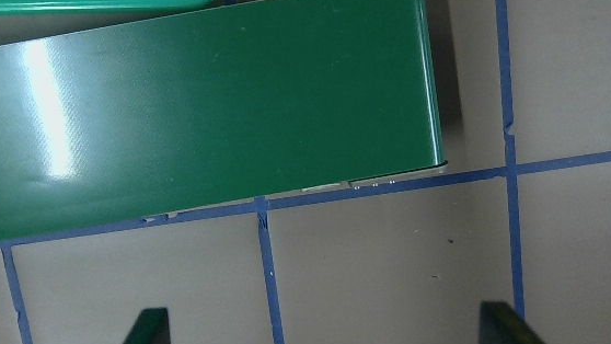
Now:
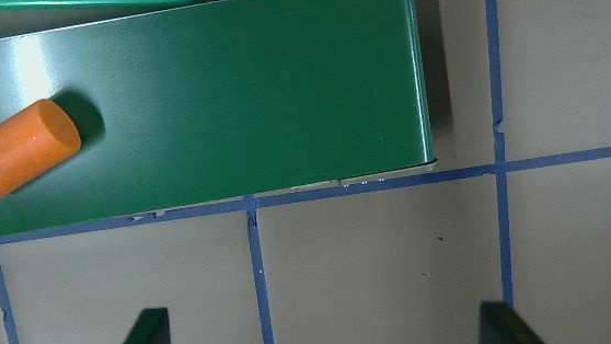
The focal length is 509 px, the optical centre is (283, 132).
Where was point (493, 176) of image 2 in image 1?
[503, 179]
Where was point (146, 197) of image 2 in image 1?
[159, 199]
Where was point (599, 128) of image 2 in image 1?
[610, 131]
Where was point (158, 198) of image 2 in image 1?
[168, 200]
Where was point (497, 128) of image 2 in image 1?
[508, 131]
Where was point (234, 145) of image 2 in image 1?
[246, 147]
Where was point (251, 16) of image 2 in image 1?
[263, 20]
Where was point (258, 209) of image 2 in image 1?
[269, 211]
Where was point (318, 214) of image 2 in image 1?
[328, 216]
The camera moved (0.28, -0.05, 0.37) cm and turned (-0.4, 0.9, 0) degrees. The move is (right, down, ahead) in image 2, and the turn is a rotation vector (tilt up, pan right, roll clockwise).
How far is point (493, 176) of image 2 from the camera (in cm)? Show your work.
Match in image 1: (503, 179)
Lens distortion: small
Without the rotation = (503, 179) rotated by (0.4, -0.9, 0) degrees = (493, 175)
Parallax in y = 175 - 176 = -1 px, too small to triangulate
Depth ~ 47.9 cm
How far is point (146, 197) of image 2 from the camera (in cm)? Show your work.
Match in image 1: (159, 199)
Lens distortion: small
Without the rotation = (159, 199) rotated by (0.4, -0.9, 0) degrees = (151, 196)
Parallax in x = 151 - 146 = 5 px, too small to triangulate
Depth ~ 39.7 cm
